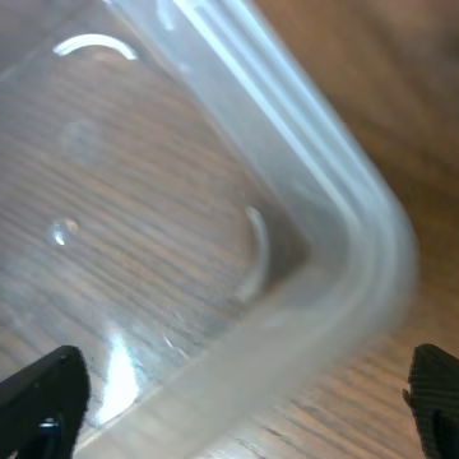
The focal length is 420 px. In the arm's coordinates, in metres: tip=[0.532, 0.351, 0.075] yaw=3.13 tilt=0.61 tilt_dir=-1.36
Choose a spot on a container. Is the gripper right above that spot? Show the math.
Container: pixel (135, 211)
Going straight down, the gripper lands at: (270, 342)
Offset right in the image ~ -0.061 m
Offset up in the image ~ 0.056 m
Image right, in the arm's axes = (cos(yaw), sin(yaw)) = (cos(3.13), sin(3.13)) = (-1.000, 0.012)
Image up, in the arm's axes = (-sin(yaw), cos(yaw)) = (-0.012, -1.000)
Move = offset right * image right + offset up * image up = -0.061 * (-1.000, 0.012) + 0.056 * (-0.012, -1.000) = (0.060, -0.057) m
Target = tip + move = (0.532, 0.351) + (0.060, -0.057) = (0.592, 0.294) m
Length of the move = sqrt(0.060**2 + (-0.057)**2) = 0.083 m
Lined up (within 0.02 m)? 0.083 >= 0.02, so no
